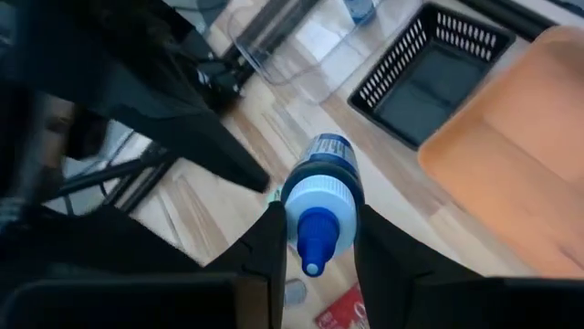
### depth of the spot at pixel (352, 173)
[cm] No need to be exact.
The camera is 12cm from the spot at pixel (352, 173).

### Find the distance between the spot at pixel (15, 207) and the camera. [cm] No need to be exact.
Close to 11cm.

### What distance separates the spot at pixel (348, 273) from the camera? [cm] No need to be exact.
About 39cm from the camera.

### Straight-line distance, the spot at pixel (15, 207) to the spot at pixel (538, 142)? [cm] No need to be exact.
Somewhere around 43cm.

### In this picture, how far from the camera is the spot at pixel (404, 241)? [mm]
Looks like 74mm.

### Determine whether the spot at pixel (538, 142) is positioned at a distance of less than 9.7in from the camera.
no

